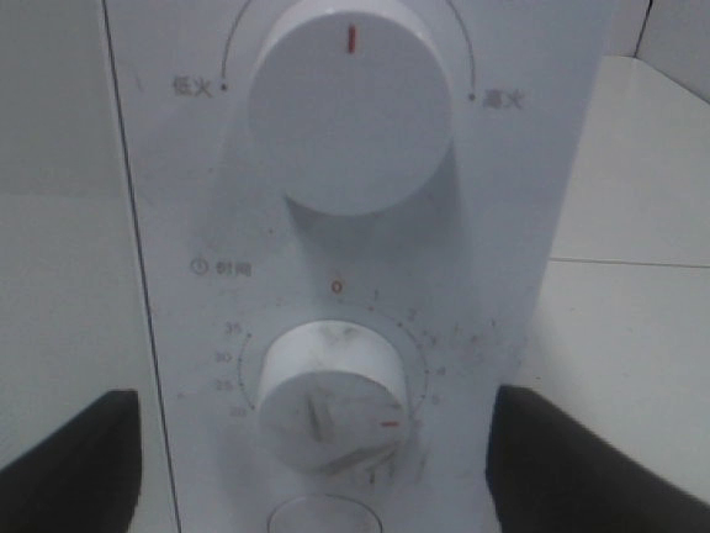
To face the round button near [333, 531] head-on, the hand should translate 0.3 inches right and 2.8 inches down.
In the gripper's forward direction, the gap from the tips to the round button near [333, 531] measures 1.9 inches.
